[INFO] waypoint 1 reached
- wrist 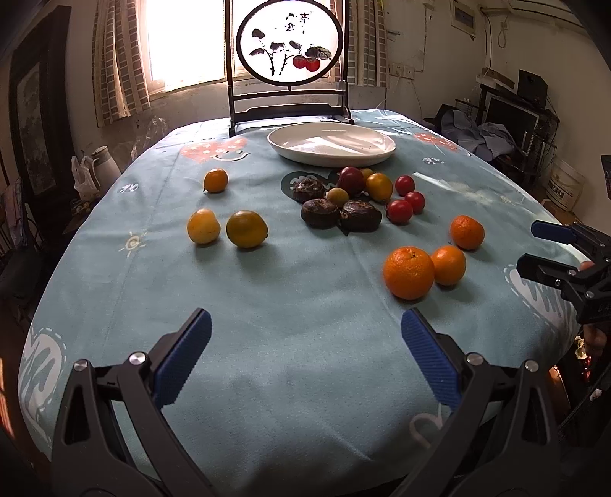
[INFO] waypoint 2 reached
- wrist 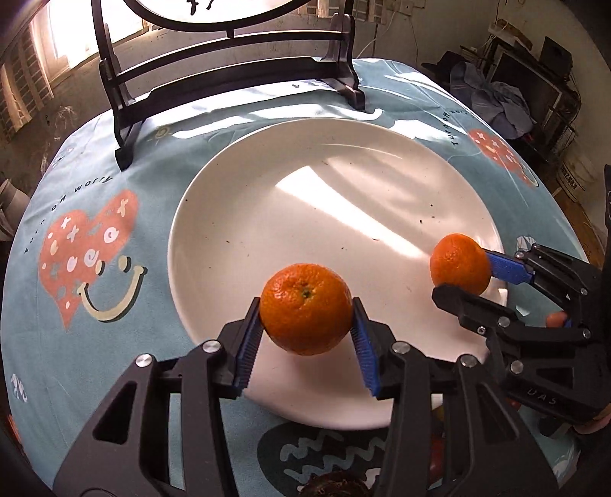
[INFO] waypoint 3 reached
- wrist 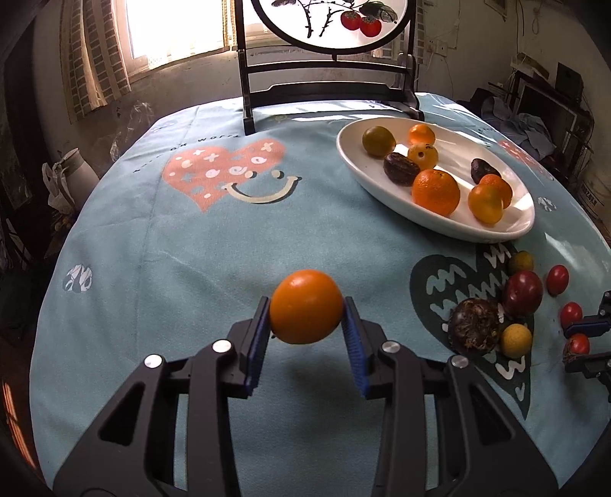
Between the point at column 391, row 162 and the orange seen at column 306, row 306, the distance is 18 cm.
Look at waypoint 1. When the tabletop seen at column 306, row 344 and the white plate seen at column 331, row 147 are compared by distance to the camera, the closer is the tabletop.
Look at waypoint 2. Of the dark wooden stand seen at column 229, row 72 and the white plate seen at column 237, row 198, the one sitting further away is the dark wooden stand.
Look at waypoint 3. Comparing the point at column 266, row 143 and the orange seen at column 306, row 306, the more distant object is the point at column 266, row 143.
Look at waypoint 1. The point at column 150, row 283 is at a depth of 19 cm.
